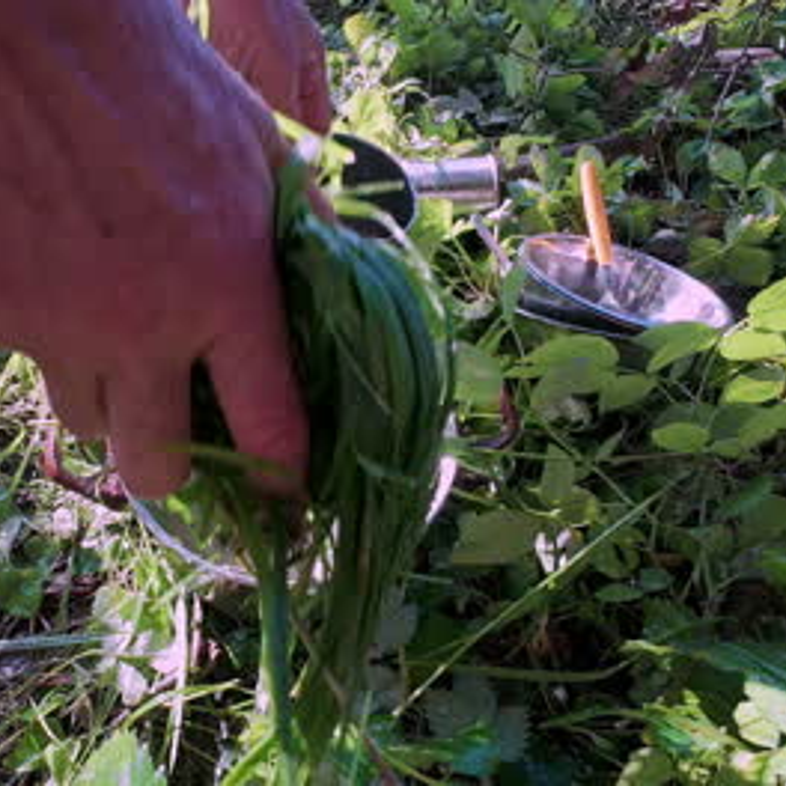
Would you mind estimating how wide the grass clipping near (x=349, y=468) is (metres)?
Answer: Best guess: 0.094 m.
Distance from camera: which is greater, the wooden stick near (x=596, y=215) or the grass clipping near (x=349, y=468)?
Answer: The wooden stick, it's more distant.
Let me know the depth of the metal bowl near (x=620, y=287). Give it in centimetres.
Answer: Looks like 85.7 cm.
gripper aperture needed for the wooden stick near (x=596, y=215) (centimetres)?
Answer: 1.2 cm wide.
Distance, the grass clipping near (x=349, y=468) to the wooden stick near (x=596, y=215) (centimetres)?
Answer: Estimated: 38.8 cm.
